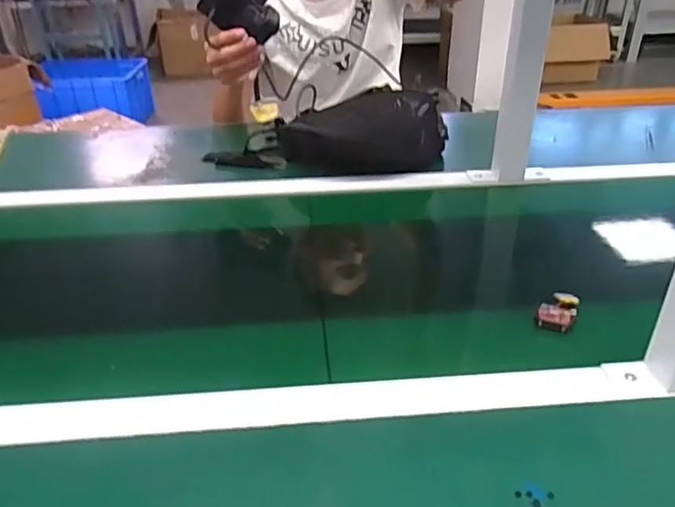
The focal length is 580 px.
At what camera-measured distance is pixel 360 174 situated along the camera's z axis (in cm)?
89.7

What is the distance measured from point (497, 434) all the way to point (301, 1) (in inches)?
37.33

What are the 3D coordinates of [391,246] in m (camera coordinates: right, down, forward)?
(0.109, -0.015, 1.169)

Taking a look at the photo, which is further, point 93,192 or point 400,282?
point 400,282

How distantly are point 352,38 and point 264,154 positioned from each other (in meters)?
0.364

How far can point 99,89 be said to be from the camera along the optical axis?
2656 millimetres

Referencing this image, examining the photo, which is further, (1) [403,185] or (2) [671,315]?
(1) [403,185]

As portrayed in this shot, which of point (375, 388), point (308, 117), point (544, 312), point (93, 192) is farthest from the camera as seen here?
point (308, 117)

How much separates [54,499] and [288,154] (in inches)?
24.58

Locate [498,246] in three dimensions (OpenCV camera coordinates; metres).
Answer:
(0.257, -0.011, 0.930)

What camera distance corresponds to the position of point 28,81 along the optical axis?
244.3cm

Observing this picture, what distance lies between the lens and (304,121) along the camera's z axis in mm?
926

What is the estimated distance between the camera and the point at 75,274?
1.458 metres

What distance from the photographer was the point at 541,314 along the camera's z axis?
57.8 centimetres

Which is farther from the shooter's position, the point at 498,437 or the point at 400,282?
the point at 400,282

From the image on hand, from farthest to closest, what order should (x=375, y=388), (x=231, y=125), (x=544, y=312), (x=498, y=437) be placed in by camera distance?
(x=231, y=125) → (x=544, y=312) → (x=375, y=388) → (x=498, y=437)

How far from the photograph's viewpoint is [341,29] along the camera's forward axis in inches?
44.87

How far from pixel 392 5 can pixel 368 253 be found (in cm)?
51.3

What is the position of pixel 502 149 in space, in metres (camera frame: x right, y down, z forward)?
(0.238, -0.149, 0.837)

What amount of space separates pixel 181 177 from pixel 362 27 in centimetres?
50.6

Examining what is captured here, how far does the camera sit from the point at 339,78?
1.202 metres

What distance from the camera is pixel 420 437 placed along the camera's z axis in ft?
1.488

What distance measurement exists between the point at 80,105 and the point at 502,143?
7.725ft
